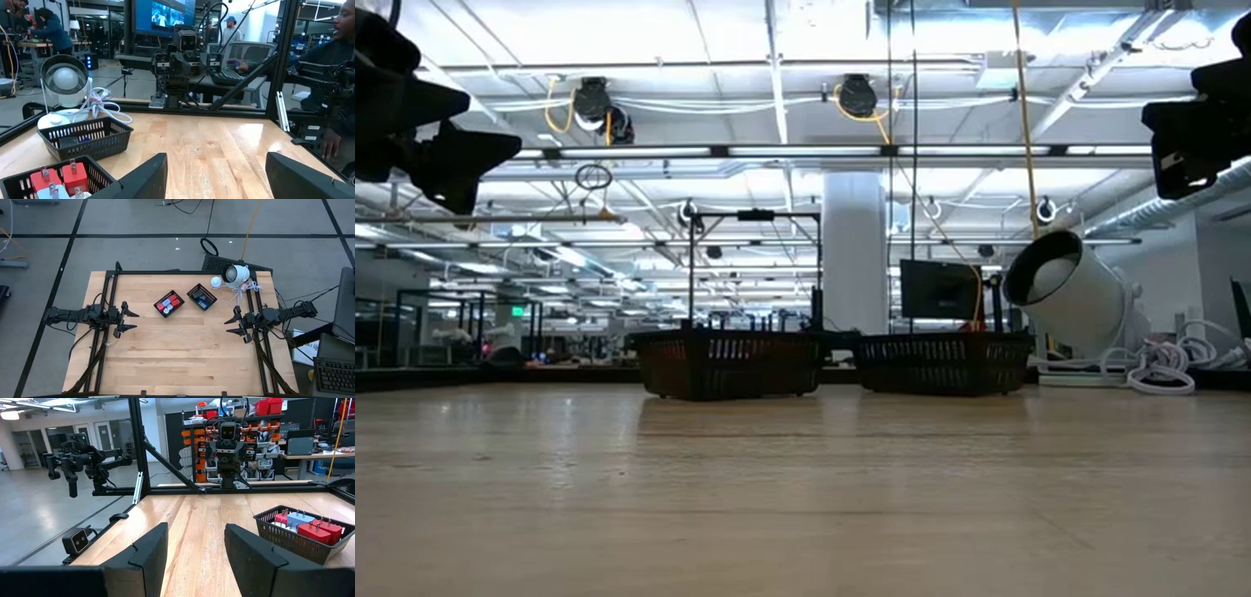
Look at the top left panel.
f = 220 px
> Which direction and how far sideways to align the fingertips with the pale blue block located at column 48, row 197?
Taken left-right from the claw, the pale blue block located at column 48, row 197 is located 18.2 centimeters to the left.
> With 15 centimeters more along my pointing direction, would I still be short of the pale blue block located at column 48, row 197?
no
